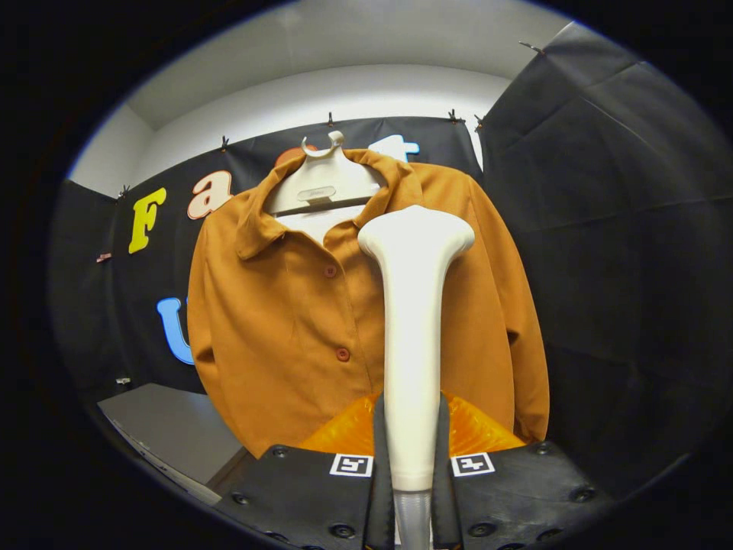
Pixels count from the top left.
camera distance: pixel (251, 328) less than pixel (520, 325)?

no

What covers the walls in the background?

Black cloth or sheeting

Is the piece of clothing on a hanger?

Yes, it is.

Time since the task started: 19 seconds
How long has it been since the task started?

19 seconds

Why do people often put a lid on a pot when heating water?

A lid keeps heat in, so the water boils faster.

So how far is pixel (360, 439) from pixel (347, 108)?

1.300 meters

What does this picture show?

A gripper holds a white tool with a wide head in front of a hanging orange-brown collared shirt, with colorful letters on a dark backdrop behind it.

